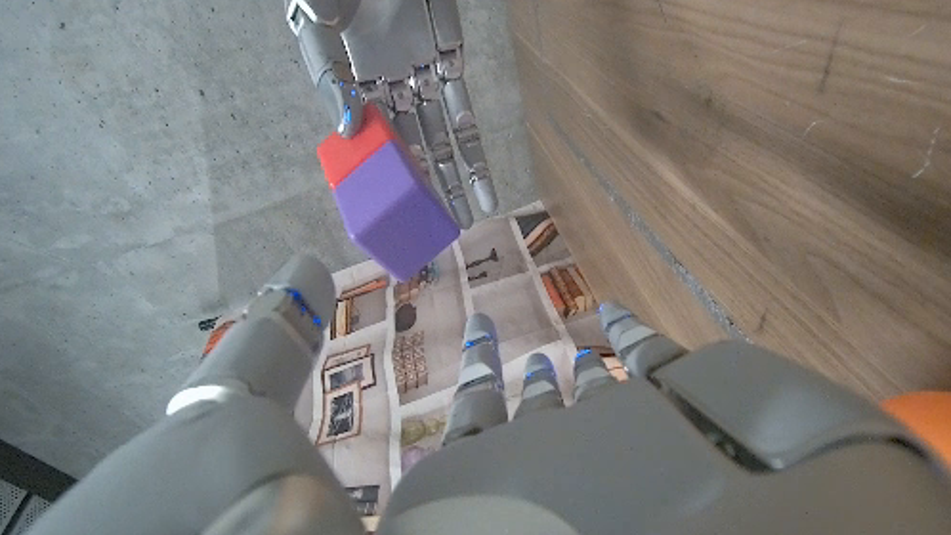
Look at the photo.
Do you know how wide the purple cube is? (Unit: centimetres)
5.5 centimeters.

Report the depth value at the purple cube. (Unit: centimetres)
19.2 centimeters.

